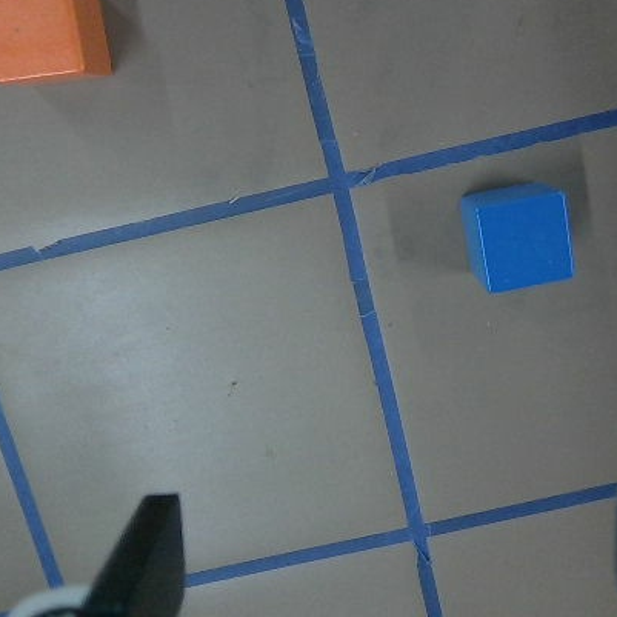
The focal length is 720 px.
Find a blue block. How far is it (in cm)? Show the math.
Position in the image: (517, 231)
Edge pixels: (510, 186), (526, 287)
Size in pixels = sqrt((526 - 510)^2 + (287 - 186)^2) = 102 px
Actual size: about 5.8 cm
Depth = focal length * actual size / size in pixels = 720 * 5.8 / 102 = 40.9 cm
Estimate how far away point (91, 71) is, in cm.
38.3
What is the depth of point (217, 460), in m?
0.466
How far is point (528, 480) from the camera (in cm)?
47.0
